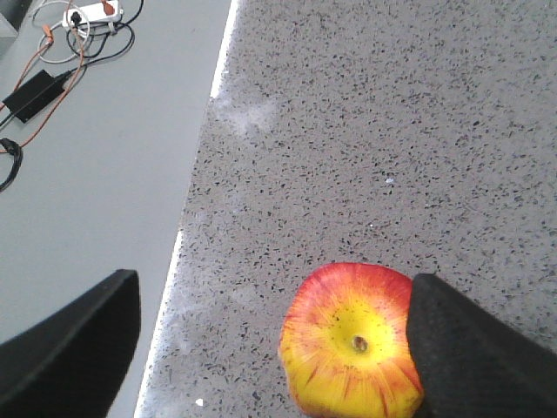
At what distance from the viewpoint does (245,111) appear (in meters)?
0.309

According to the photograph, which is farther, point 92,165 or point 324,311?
point 92,165

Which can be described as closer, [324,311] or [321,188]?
[324,311]

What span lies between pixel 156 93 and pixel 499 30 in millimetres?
1274

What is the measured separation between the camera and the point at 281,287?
0.829 feet

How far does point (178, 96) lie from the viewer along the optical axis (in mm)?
1417

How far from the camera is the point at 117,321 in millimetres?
99

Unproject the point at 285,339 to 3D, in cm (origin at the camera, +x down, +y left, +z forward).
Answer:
(6.0, -0.3, 18.1)

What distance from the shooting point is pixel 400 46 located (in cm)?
31.5

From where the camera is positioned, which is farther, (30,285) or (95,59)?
(95,59)

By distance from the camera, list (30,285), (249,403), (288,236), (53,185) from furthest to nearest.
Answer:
(53,185) > (30,285) > (288,236) > (249,403)

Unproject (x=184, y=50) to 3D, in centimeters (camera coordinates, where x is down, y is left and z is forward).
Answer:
(-50.3, 32.0, 149.6)

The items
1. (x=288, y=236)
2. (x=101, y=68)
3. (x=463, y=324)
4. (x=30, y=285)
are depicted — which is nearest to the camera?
(x=463, y=324)

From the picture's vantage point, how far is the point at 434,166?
0.272m

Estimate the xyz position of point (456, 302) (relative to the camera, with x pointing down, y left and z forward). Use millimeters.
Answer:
(23, -39, 95)

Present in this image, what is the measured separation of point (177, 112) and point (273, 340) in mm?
1242

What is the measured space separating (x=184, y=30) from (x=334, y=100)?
1.389 m

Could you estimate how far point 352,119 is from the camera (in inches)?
11.61

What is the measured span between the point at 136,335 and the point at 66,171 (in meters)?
1.387

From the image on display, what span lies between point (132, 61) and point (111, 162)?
400 mm

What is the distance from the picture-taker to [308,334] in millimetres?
178

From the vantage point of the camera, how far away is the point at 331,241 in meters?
0.260

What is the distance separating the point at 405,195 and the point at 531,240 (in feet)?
0.239
